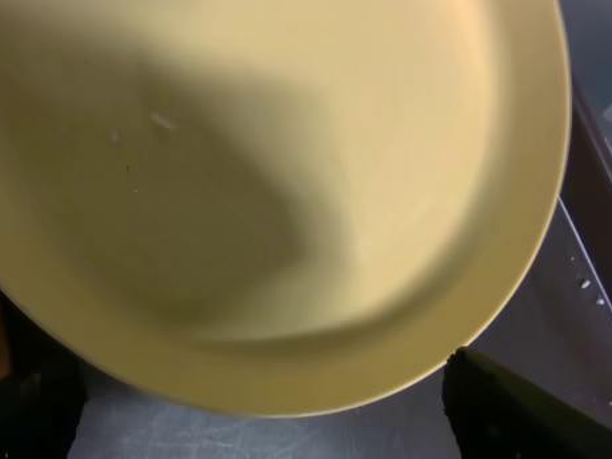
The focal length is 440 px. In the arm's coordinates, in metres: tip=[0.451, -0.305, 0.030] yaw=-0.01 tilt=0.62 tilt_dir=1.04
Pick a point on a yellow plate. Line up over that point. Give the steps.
Yellow plate: pixel (242, 160)
Going straight down, the gripper lands at: (227, 352)
Error right in the picture ≈ 0.005 m
Error up in the picture ≈ 0.053 m
Picture right, in the arm's axes = (cos(yaw), sin(yaw)) = (cos(-0.01), sin(-0.01)) = (1.000, -0.010)
Picture up, in the arm's axes = (-sin(yaw), cos(yaw)) = (0.010, 1.000)
Move = error right × picture right + error up × picture up = 0.005 × (1.000, -0.010) + 0.053 × (0.010, 1.000) = (0.006, 0.053) m
Goal = tip + move = (0.451, -0.305) + (0.006, 0.053) = (0.457, -0.252) m
Length of the move = √(0.006² + 0.053²) = 0.053 m
Lined up before the move (within 0.02 m)? 0.053 ≥ 0.02, so no
